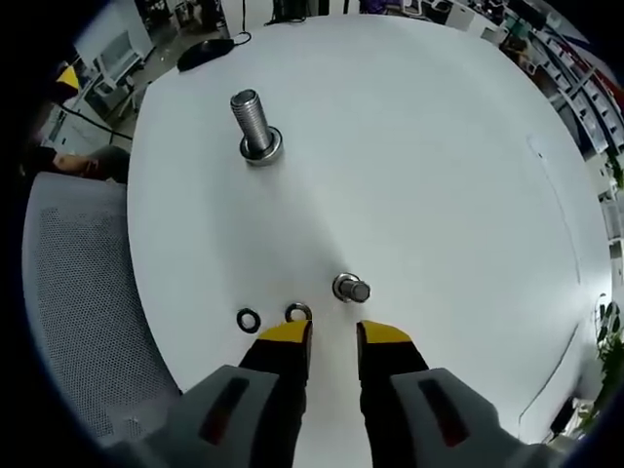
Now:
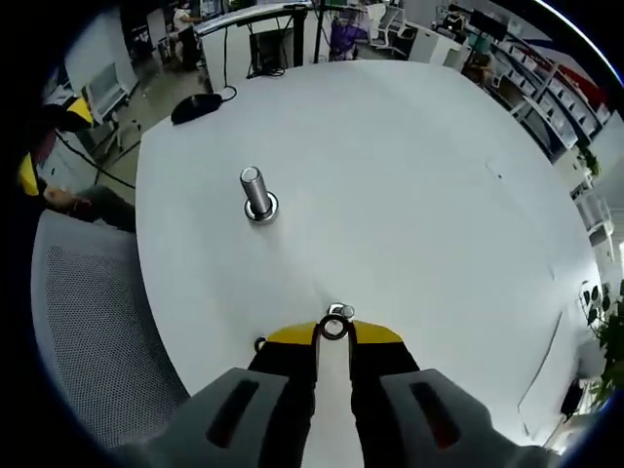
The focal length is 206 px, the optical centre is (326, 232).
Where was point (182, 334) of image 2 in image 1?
[162, 297]
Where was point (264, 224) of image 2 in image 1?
[264, 165]
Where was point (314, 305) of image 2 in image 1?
[317, 273]
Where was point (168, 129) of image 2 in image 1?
[174, 76]
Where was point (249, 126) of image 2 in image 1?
[260, 66]
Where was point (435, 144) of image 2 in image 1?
[474, 104]
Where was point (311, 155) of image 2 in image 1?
[330, 93]
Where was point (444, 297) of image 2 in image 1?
[477, 281]
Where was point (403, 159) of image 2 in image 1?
[439, 110]
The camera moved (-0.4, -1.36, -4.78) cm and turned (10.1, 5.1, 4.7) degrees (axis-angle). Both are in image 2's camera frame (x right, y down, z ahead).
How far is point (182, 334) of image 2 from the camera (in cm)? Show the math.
In image 1: (162, 297)
Lens distortion: too large to triangulate
Depth by eye ≈ 15.7 cm
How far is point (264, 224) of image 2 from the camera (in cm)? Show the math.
In image 1: (264, 165)
Lens distortion: small
Corrected for the turn = (264, 165) rotated by (-10.1, -5.1, -4.7) degrees = (242, 208)
Disparity in x = 242 - 264 = -22 px
Pixels from centre = 242 - 326 = -84 px
Depth = (focal length * move right - pixels from centre * move ahead) / disparity = (206 * (-0.4) - (-84) * (-4.78)) / (-22) = (-82.4 - 401.52) / (-22) = -483.92 / (-22) = 22.0 cm
